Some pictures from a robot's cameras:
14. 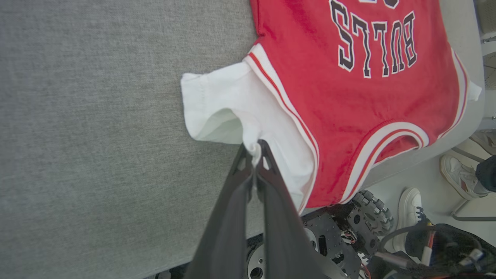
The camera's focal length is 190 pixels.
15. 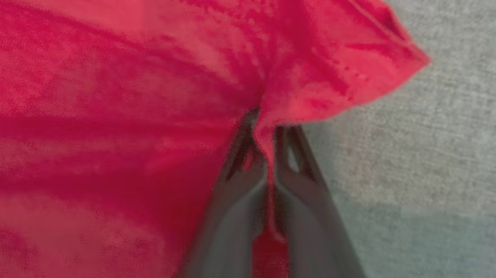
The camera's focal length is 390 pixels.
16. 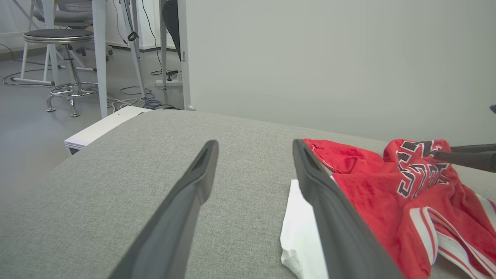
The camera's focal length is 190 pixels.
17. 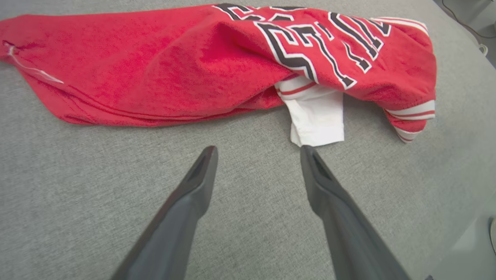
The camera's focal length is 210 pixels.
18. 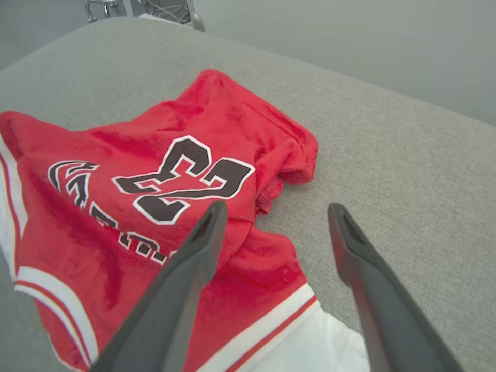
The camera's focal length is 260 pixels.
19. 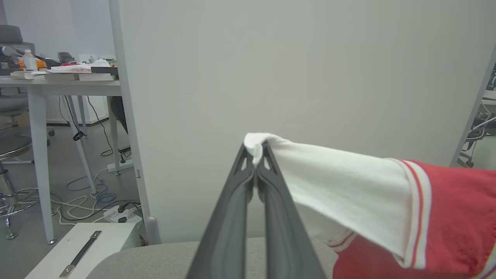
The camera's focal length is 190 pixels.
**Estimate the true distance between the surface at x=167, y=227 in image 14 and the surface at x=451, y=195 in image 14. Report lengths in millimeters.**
1647 millimetres

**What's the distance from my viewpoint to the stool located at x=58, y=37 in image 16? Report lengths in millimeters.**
903 millimetres

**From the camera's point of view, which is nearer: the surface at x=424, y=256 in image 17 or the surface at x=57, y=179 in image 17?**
The surface at x=57, y=179 in image 17

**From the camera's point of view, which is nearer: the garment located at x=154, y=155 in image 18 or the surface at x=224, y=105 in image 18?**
The garment located at x=154, y=155 in image 18

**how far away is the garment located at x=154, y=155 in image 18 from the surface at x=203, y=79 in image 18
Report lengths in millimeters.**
138 millimetres

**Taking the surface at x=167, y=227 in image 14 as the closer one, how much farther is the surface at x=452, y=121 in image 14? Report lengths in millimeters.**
116 millimetres

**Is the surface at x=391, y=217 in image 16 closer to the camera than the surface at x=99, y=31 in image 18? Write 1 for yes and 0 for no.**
1

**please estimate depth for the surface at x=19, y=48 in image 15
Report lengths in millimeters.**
89 millimetres

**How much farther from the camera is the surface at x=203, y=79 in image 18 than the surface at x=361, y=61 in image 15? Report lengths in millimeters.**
240 millimetres

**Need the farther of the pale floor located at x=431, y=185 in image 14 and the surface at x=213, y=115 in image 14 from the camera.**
The pale floor located at x=431, y=185 in image 14

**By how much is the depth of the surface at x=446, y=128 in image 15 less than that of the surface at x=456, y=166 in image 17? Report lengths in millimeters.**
152 millimetres

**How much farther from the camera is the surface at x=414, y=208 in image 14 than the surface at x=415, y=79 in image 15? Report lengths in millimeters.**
727 millimetres

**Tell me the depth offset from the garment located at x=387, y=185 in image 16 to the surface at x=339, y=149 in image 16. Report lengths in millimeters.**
107 millimetres

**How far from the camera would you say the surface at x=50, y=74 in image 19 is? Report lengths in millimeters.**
613 millimetres

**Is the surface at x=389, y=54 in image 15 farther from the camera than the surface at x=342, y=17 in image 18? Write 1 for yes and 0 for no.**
0

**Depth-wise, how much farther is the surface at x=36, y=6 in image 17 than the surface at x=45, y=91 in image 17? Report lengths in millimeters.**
41 millimetres

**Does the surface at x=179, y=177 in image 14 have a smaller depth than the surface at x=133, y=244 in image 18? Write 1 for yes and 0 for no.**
1

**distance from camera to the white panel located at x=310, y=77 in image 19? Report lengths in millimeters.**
581 millimetres

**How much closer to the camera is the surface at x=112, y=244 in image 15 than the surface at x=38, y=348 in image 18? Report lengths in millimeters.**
109 millimetres

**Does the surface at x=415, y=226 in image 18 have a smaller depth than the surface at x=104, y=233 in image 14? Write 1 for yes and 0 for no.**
0

